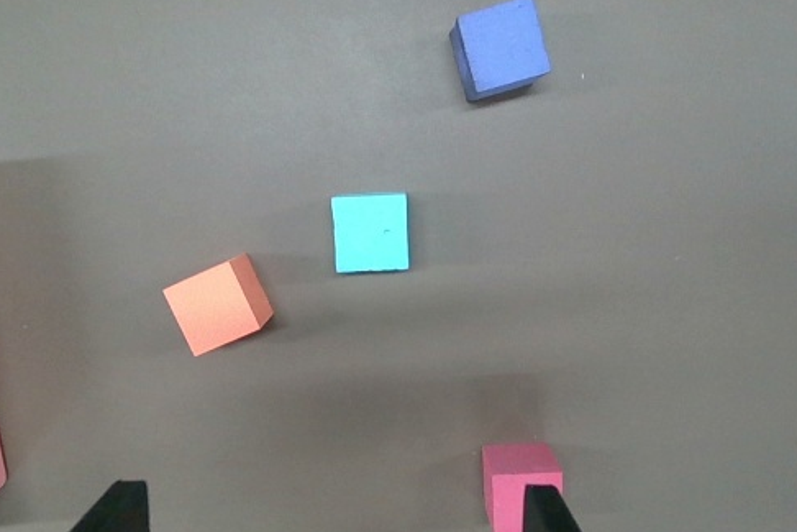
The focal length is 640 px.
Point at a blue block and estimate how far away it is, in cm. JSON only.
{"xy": [496, 41], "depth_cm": 47.7}
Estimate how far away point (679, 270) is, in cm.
55.8
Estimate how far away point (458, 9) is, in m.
0.53
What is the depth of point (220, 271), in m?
0.50
